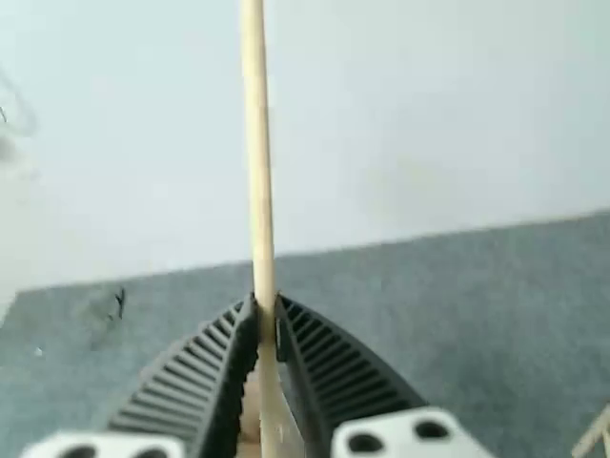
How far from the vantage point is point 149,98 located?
41.3 cm

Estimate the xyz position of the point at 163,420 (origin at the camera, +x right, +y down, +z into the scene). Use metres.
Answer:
(-0.026, 0.035, 0.080)

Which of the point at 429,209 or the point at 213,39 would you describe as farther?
the point at 429,209

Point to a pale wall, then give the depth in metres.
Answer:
[429,106], 0.428 metres

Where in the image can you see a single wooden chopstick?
(254, 143)

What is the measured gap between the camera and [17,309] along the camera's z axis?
552 mm

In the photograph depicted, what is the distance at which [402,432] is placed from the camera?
7.2 centimetres

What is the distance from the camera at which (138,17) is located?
36.7 centimetres

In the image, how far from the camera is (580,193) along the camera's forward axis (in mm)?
501

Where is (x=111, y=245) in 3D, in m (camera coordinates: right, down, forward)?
(-0.239, 0.021, 0.546)

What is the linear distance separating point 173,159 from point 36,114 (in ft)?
0.439

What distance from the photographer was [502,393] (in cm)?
38.0

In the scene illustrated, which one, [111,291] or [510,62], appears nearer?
[510,62]

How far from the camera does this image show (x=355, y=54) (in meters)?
0.392

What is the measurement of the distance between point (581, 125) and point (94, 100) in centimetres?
48.7

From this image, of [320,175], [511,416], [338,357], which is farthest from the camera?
[320,175]

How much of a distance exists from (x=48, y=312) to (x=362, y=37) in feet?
1.568

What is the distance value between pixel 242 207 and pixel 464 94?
0.871 ft

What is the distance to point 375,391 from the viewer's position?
0.286 feet
